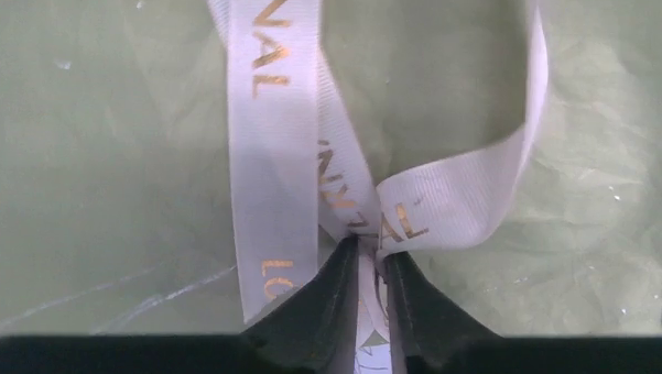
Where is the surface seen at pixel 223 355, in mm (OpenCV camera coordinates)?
(-8, 12, 35)

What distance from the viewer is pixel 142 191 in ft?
0.42

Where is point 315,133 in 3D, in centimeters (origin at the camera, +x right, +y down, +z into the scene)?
(-0.3, -1.3, 11.7)

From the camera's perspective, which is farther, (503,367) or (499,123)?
(499,123)

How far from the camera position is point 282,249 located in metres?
0.14

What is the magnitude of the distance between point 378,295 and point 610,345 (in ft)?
0.38

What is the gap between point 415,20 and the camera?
0.10 metres

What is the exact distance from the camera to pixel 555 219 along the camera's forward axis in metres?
0.11

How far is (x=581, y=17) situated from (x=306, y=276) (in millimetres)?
97

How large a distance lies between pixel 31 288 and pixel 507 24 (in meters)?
0.15

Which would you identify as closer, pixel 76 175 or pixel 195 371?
pixel 195 371

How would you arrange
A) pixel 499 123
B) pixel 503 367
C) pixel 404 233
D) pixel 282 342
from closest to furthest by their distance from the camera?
1. pixel 503 367
2. pixel 282 342
3. pixel 499 123
4. pixel 404 233

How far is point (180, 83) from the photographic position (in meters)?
0.12

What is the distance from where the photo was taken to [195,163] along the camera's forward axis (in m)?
0.12

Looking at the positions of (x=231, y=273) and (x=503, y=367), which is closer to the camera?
(x=503, y=367)

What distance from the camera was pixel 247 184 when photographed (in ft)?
0.41

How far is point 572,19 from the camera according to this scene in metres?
0.09

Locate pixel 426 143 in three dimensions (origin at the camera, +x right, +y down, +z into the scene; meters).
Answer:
(0.023, -0.011, 0.113)

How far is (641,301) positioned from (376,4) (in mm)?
99

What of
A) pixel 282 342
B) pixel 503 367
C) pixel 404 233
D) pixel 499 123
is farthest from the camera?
pixel 404 233

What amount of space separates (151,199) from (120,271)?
0.03 m

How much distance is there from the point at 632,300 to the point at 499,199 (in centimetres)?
4.5

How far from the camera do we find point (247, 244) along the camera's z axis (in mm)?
134
